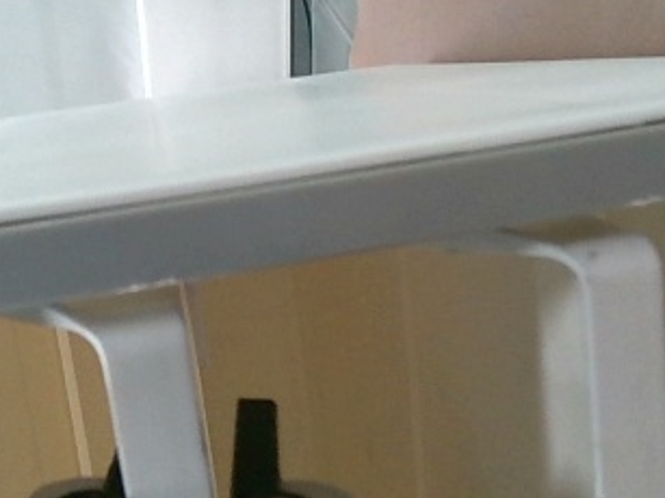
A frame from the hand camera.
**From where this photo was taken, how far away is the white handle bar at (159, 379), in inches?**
4.6 in.

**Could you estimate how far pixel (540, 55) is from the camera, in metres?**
0.332 m.

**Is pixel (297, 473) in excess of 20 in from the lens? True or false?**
False.

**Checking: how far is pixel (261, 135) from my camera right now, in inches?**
6.3 in.

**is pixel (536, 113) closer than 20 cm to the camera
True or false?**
True.

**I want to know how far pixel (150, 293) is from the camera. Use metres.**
0.115 m.

